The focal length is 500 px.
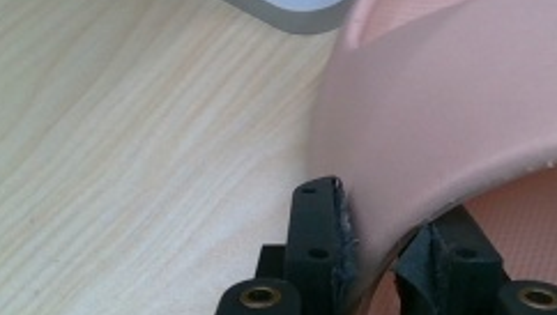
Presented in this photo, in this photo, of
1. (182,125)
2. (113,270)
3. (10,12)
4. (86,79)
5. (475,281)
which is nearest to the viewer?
(475,281)

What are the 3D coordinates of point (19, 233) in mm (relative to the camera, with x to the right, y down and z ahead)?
(-89, 27, 180)

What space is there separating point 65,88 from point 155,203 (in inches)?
2.81

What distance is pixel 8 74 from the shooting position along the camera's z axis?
8.79 inches

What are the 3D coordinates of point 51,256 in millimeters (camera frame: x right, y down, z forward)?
(-76, 34, 173)

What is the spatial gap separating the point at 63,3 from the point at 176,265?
145 mm

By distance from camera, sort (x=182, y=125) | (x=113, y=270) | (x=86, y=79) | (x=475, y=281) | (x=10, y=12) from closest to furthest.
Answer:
(x=475, y=281), (x=113, y=270), (x=182, y=125), (x=86, y=79), (x=10, y=12)

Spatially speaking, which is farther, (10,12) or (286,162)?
(10,12)

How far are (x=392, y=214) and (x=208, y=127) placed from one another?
11.4 centimetres

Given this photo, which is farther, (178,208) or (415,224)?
(178,208)

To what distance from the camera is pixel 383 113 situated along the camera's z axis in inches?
4.24

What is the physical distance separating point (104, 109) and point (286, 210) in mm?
87

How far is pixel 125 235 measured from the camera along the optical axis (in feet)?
0.565

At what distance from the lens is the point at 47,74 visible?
0.719ft

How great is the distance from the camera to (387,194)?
0.091 meters

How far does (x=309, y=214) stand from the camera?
89mm

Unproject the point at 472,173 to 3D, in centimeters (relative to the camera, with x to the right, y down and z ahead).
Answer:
(3.2, 0.3, 8.0)

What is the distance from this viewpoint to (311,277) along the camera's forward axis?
0.246 feet

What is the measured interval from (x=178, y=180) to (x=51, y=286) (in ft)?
0.174

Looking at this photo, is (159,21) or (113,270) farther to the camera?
(159,21)

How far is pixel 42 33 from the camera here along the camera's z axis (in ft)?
0.766

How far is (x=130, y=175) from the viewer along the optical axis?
7.27 inches
